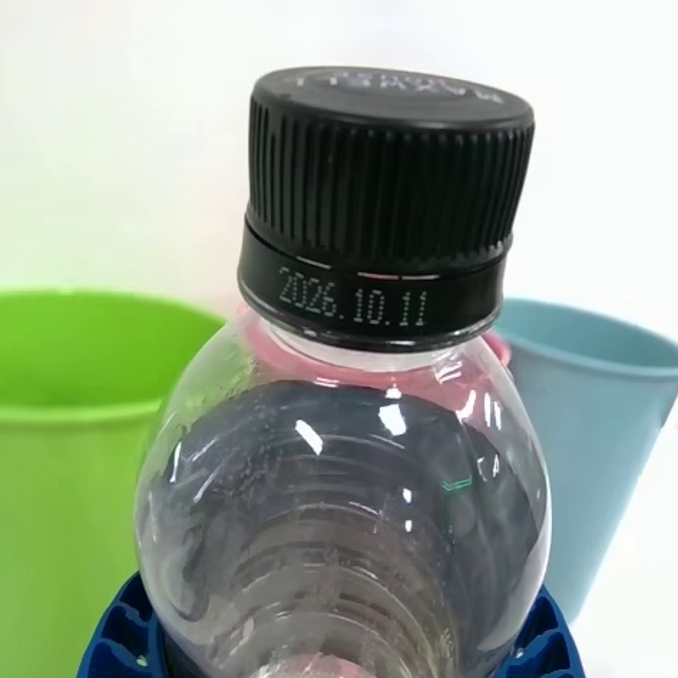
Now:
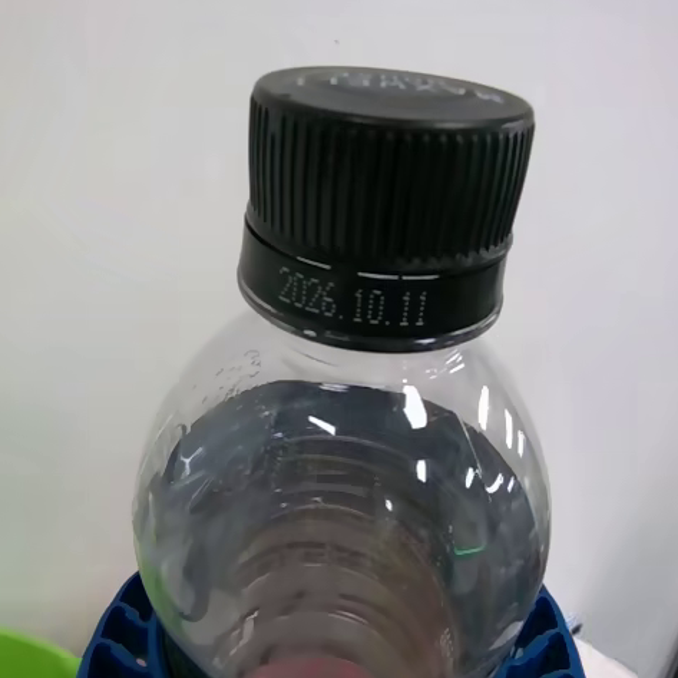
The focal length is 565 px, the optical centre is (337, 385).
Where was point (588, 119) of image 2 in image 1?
out of view
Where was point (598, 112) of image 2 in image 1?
out of view
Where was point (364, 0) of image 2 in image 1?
out of view
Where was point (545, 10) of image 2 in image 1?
out of view
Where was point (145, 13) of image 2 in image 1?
out of view
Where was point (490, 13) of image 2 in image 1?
out of view
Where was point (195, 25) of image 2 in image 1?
out of view
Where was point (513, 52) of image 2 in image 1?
out of view
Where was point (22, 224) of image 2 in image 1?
out of view
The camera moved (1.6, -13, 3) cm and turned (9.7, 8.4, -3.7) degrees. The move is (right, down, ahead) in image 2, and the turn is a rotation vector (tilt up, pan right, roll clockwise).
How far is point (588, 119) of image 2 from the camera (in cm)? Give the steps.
Match in image 1: out of view, so can't triangulate
Depth by eye ≈ 43.6 cm
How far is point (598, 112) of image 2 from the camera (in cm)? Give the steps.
Match in image 1: out of view, so can't triangulate
Depth by eye ≈ 43.9 cm
